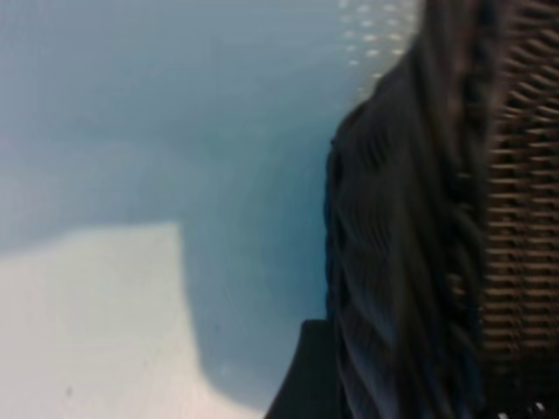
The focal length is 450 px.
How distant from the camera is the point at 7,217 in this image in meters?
0.156

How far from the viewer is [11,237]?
157 millimetres

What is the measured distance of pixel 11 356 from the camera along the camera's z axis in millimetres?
163

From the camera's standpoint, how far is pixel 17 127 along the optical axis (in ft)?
0.503
